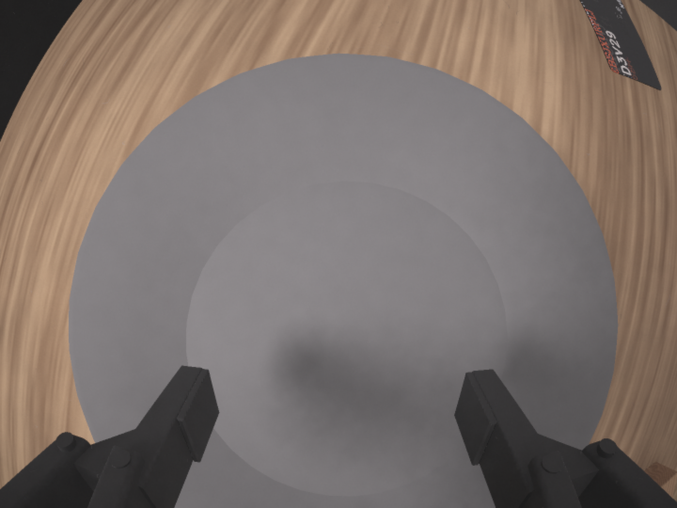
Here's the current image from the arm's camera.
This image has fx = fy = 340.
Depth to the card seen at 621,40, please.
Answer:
Estimated at 14cm.
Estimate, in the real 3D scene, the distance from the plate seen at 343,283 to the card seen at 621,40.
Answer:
Best guess: 23cm.
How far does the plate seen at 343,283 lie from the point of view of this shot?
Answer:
12cm, roughly.
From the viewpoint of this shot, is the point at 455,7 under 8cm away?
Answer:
no
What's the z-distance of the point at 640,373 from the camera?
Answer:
I'd say 12cm.
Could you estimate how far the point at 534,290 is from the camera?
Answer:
Somewhere near 11cm.
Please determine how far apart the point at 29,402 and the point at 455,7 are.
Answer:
It comes to 29cm.
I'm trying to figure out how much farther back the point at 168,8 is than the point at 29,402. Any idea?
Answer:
The gap is 2cm.
